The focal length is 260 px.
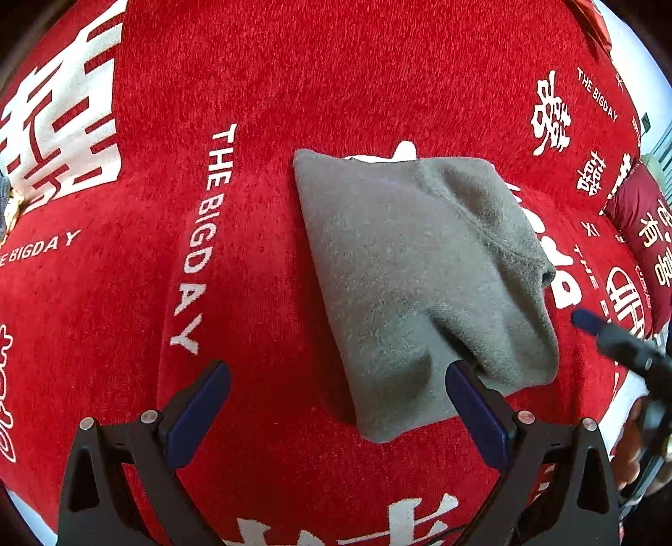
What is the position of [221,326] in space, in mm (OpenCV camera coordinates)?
(-90, 33, 188)

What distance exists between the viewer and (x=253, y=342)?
0.603 feet

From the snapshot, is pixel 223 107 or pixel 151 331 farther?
pixel 223 107

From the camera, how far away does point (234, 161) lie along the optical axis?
29.2cm

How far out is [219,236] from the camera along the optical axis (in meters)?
0.23

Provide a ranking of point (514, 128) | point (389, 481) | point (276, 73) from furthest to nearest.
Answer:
point (514, 128) → point (276, 73) → point (389, 481)

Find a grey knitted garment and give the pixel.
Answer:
(412, 269)

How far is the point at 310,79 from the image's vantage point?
24.3cm

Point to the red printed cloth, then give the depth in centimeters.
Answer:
(294, 84), 24.4 centimeters

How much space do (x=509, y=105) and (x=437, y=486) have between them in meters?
0.53

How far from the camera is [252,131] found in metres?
0.28

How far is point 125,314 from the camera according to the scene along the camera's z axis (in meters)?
0.18

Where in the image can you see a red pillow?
(643, 240)

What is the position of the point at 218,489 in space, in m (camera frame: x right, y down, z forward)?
(-0.084, 0.144, 0.125)

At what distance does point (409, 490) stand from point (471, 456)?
5.6 centimetres

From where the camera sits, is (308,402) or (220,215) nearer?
(308,402)

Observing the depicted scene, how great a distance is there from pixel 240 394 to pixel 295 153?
0.931ft

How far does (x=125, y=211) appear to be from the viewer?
231 millimetres

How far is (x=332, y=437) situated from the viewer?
155mm

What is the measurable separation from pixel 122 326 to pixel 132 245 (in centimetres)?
9.7
